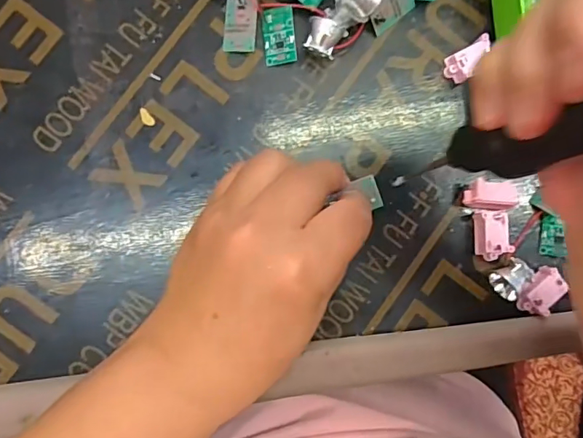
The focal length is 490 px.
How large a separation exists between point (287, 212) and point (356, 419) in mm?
166

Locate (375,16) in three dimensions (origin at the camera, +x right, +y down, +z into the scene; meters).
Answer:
(0.051, -0.123, 0.300)

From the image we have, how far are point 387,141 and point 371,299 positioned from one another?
9.8 cm

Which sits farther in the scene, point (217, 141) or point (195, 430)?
point (217, 141)

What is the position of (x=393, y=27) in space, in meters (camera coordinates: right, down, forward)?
(0.064, -0.121, 0.311)

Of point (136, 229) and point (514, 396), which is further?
point (514, 396)

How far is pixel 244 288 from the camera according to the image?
0.712 feet

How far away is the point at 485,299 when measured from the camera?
0.304 m

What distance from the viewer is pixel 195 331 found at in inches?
9.04

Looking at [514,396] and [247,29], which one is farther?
[514,396]

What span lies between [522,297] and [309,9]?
216 mm

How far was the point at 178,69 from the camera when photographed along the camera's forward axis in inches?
11.64

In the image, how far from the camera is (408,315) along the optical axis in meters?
0.301

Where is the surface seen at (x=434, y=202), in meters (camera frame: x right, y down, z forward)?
(0.088, -0.010, 0.306)

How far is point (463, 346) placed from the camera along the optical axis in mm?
299

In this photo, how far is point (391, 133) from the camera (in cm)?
30.4

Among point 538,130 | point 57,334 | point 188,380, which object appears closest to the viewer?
point 538,130

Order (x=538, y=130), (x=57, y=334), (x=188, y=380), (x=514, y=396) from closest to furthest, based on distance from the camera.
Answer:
(x=538, y=130) < (x=188, y=380) < (x=57, y=334) < (x=514, y=396)

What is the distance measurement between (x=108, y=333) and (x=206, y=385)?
8.7 cm

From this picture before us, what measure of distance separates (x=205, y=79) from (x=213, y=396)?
18.0 centimetres

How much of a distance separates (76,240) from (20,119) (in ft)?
0.256

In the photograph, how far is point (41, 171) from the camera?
0.932ft

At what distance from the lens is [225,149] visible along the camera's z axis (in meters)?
0.296
